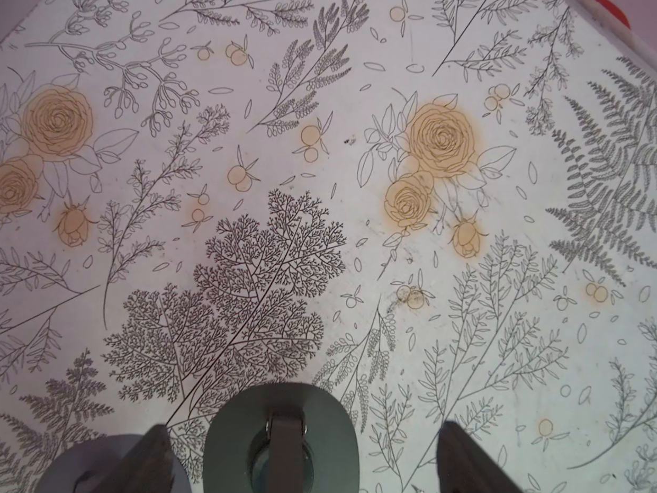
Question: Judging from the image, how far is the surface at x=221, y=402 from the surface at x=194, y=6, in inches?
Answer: 8.4

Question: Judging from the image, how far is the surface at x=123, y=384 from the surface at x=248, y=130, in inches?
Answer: 5.8

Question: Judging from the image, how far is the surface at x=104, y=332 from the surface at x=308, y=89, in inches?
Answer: 6.7

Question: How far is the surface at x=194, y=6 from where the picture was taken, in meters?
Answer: 0.204

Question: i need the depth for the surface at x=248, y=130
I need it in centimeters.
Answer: 20.2

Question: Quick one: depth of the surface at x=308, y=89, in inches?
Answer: 8.2

